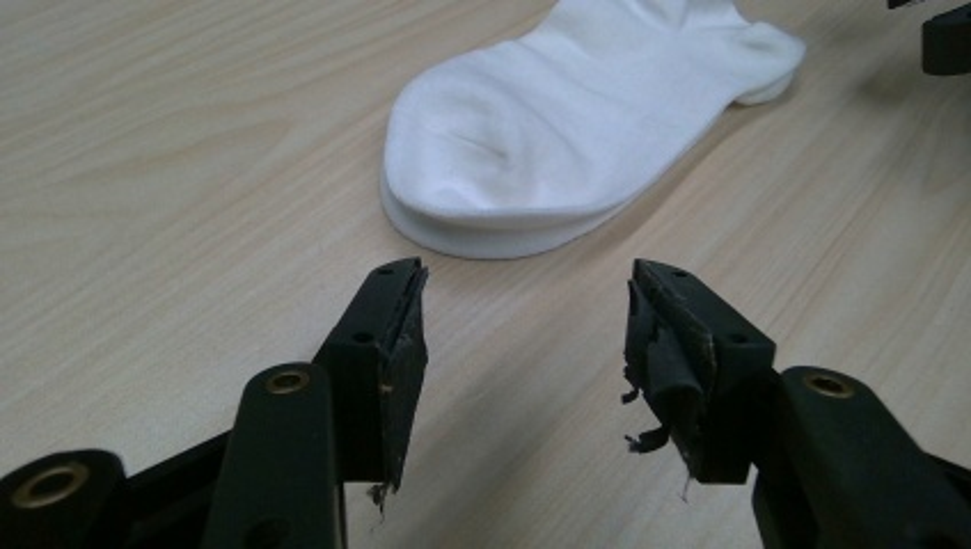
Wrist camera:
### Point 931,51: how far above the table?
It's 3.6 cm up.

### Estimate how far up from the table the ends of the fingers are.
The tips are 2.8 cm up.

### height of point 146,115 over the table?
It's 0.0 cm up.

